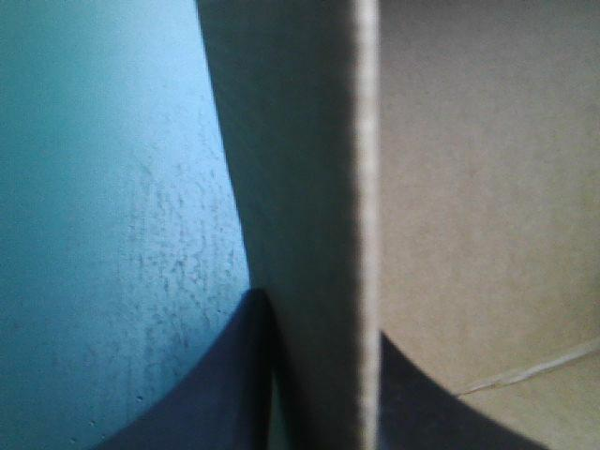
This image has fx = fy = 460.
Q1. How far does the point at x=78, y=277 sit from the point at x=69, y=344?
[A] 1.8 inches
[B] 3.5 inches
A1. A

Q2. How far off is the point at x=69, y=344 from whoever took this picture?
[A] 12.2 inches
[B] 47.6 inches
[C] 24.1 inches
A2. A

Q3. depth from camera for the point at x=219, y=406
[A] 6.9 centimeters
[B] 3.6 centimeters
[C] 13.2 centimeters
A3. A

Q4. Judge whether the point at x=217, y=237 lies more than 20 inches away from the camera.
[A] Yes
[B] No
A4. B

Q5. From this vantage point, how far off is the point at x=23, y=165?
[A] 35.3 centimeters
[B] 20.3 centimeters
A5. A

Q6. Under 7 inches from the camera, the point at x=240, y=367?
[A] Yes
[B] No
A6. A

